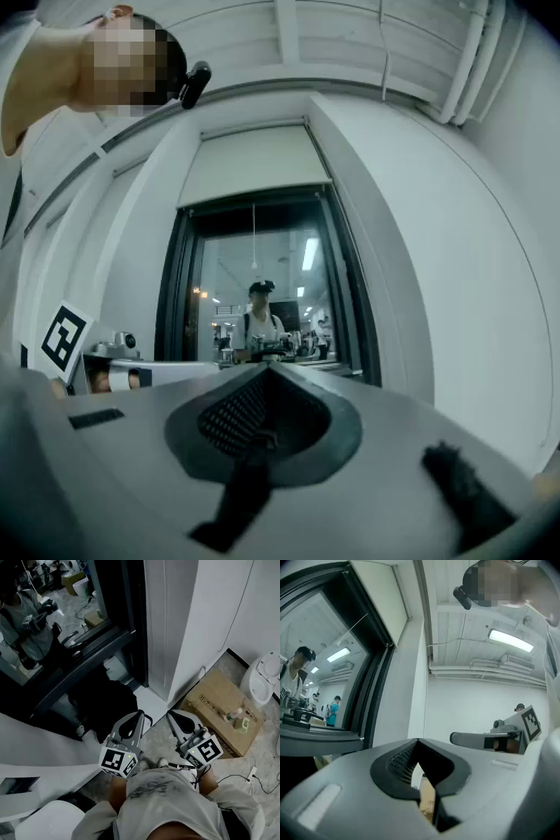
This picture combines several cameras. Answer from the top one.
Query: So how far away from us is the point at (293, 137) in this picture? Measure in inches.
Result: 32.5
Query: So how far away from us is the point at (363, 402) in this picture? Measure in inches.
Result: 2.3
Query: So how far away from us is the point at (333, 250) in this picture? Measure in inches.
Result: 24.1
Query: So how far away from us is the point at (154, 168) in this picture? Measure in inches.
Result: 19.8
